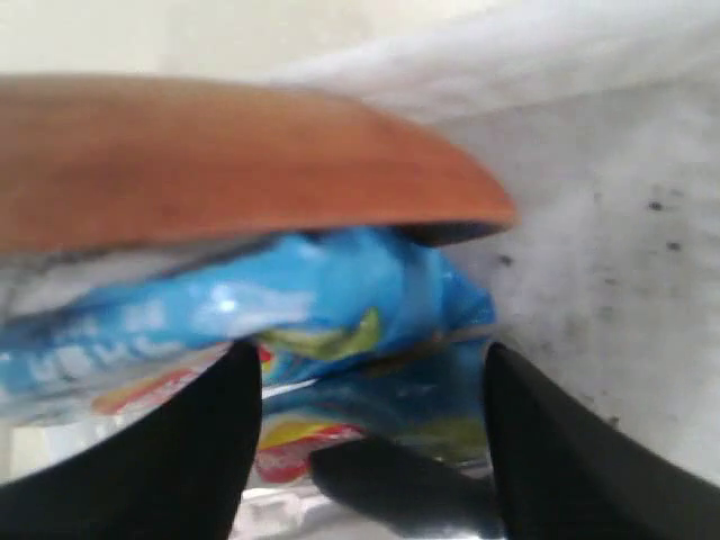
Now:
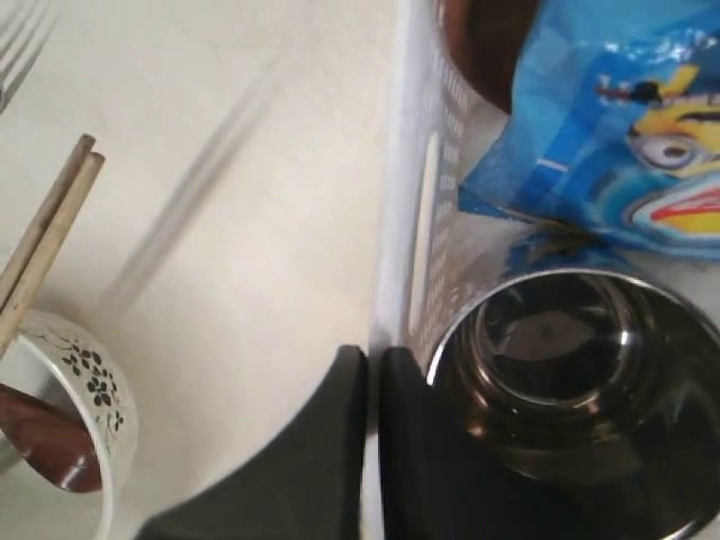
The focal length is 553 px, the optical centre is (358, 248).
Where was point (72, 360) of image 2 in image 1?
out of view
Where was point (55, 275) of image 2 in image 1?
out of view
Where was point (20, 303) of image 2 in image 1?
out of view
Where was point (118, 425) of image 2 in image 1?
out of view
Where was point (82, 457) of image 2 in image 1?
out of view
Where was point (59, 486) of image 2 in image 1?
out of view
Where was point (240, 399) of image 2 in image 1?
out of view
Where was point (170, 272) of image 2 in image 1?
[18, 452]
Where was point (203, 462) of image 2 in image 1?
out of view
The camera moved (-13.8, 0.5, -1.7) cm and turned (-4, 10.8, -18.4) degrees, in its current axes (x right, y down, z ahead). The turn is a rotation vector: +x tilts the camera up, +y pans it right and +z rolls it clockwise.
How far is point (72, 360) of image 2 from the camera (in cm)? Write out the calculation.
Same point in image 1: out of view, so can't triangulate
Depth ≈ 21.2 cm
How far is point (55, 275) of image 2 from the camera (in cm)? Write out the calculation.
Same point in image 1: out of view, so can't triangulate
Depth ≈ 25.7 cm
